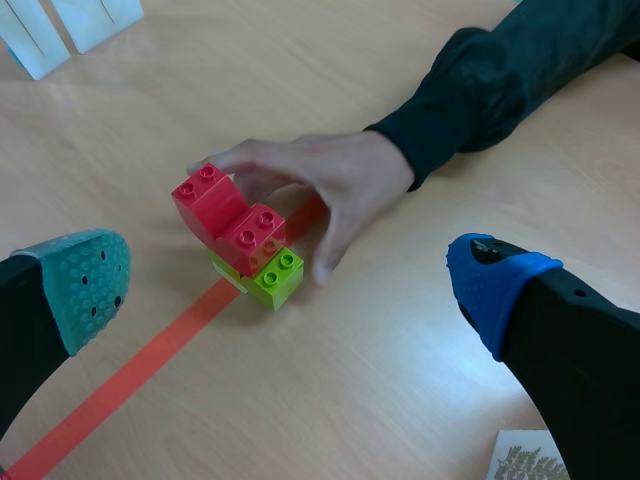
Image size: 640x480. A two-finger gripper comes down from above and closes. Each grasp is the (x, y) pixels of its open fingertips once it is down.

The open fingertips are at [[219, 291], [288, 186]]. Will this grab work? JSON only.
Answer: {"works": true}

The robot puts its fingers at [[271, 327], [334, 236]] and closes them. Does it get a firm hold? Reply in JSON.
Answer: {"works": false, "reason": "misses"}

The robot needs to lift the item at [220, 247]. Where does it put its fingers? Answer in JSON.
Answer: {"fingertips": [[200, 264], [278, 188]]}

